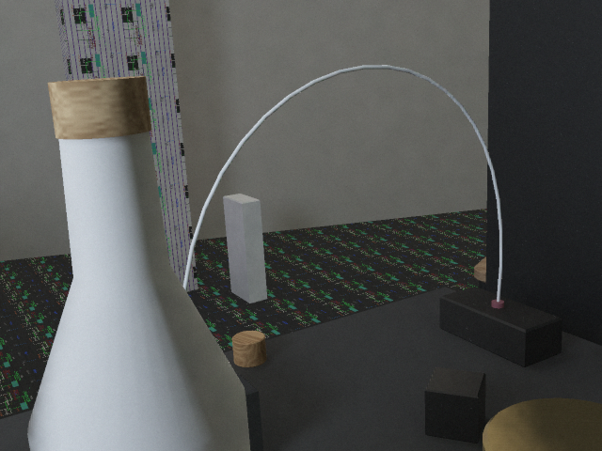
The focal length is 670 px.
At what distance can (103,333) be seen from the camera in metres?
0.210

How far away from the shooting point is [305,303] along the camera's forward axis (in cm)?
260.6

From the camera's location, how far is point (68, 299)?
0.222 m

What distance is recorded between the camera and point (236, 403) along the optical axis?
0.761ft

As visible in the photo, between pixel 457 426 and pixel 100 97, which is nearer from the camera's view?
pixel 100 97

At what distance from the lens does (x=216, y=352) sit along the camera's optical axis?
0.769 ft

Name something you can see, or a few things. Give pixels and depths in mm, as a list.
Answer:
- cylinder (249, 349): 671 mm

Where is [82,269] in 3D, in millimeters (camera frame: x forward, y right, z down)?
(214, -70, 14)

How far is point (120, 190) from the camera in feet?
0.680

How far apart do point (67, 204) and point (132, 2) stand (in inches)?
96.72

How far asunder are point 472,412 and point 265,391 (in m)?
0.199

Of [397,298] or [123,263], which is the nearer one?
[123,263]

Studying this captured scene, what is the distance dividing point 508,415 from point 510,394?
0.324m

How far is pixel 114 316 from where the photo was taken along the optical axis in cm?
21.1

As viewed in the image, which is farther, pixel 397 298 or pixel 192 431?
pixel 397 298

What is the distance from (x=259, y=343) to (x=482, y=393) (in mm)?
234

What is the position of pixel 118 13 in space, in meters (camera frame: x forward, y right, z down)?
(2.448, -0.666, -0.776)

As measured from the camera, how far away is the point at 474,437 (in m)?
0.524
